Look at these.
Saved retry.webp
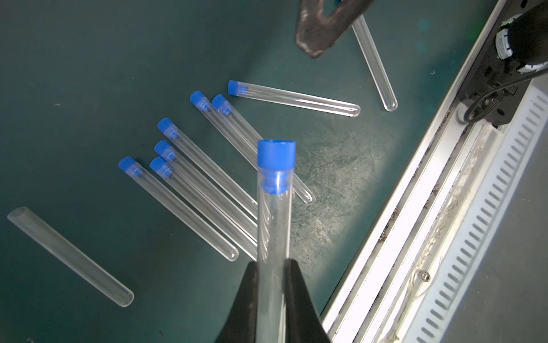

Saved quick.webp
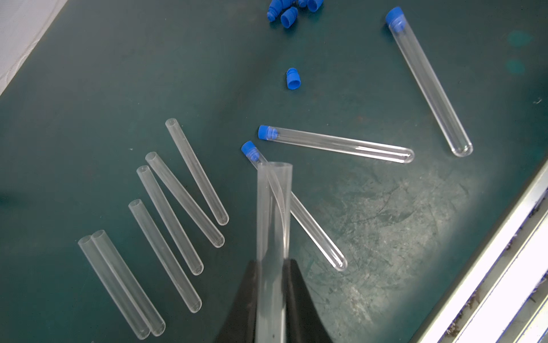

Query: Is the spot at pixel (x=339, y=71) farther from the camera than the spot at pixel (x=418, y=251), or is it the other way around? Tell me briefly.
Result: That would be the spot at pixel (x=339, y=71).
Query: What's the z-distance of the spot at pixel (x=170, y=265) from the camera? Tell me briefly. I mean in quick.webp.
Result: Roughly 23.0 centimetres from the viewpoint.
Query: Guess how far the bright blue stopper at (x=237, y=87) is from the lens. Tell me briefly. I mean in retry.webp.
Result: Roughly 21.8 centimetres.
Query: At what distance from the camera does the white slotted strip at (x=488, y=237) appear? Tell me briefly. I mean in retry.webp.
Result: The white slotted strip at (x=488, y=237) sits about 23.4 centimetres away.
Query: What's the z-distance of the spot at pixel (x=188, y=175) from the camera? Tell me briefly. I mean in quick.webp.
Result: It's roughly 24.4 centimetres from the lens.
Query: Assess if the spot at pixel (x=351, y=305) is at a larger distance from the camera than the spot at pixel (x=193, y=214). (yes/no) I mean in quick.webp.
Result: No
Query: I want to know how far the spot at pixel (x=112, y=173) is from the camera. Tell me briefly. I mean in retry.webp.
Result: 20.7 centimetres from the camera.
